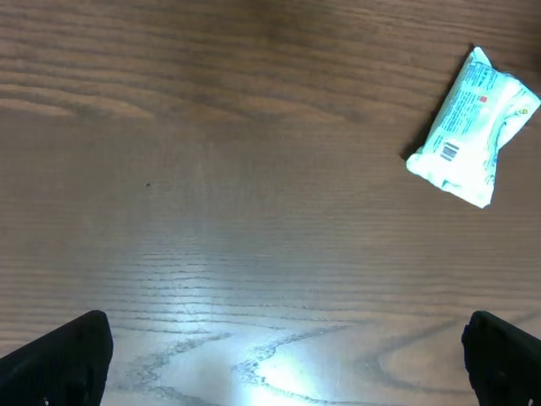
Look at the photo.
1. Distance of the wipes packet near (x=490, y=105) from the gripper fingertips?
30.0 cm
